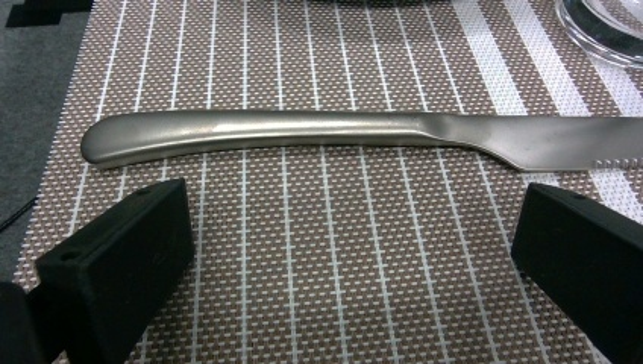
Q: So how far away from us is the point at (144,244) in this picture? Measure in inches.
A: approx. 2.6 inches
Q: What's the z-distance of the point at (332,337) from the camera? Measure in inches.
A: approx. 3.4 inches
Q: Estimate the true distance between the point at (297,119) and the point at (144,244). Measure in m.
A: approx. 0.061 metres
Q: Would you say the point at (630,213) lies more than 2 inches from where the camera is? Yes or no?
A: yes
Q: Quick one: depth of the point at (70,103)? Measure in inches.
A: approx. 4.6 inches
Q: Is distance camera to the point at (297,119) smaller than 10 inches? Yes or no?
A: yes
